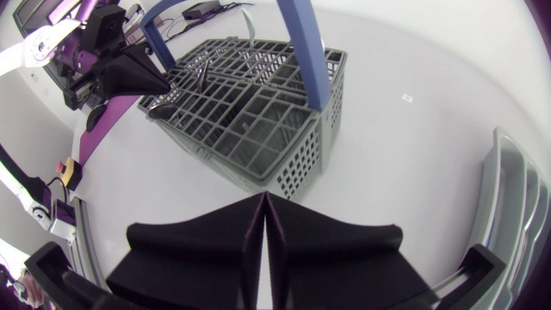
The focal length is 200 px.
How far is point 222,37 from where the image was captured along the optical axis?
53.6 centimetres

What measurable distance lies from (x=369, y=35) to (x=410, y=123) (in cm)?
27.0

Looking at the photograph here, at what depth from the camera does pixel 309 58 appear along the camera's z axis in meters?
0.110

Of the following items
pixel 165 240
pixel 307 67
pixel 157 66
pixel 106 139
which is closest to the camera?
pixel 165 240

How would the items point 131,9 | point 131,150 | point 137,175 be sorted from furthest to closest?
1. point 131,9
2. point 131,150
3. point 137,175

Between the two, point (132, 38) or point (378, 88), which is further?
point (132, 38)

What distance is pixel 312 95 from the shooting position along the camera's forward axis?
0.123m

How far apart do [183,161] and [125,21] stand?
1041 millimetres

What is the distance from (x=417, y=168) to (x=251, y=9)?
76.2 centimetres

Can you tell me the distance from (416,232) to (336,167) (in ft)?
0.433

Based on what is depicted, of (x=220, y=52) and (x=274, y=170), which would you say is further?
(x=220, y=52)

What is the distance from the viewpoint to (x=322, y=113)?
13.2cm

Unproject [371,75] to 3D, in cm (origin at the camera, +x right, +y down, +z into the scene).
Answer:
(18.4, -12.4, 29.8)

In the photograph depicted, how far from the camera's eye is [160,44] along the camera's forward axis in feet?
0.676

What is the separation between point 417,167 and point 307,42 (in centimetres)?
21.1

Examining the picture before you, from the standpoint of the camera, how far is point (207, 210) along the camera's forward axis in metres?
0.243

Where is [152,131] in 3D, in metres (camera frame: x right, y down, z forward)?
(-0.247, -0.030, 0.370)

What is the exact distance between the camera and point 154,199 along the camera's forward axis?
274mm

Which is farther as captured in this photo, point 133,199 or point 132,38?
point 132,38

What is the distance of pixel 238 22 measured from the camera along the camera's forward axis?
0.580 m

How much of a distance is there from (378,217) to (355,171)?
0.063 metres

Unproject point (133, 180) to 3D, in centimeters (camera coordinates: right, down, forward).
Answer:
(-25.8, 6.8, 31.1)

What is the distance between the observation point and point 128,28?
2.753ft
